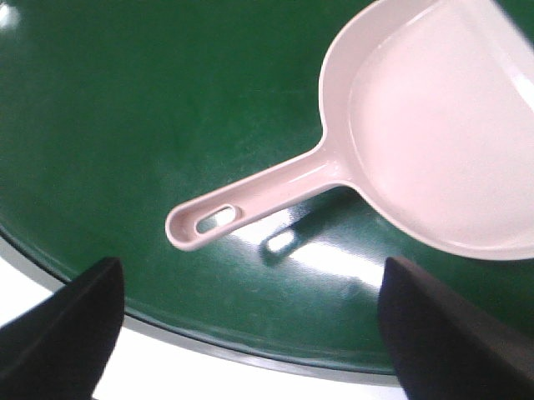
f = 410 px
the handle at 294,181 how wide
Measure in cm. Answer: ~2.9 cm.
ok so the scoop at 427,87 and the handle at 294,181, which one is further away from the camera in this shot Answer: The scoop.
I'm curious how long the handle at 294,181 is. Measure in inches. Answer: ~4.8 in.
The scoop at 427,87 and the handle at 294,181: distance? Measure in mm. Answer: ~144 mm.
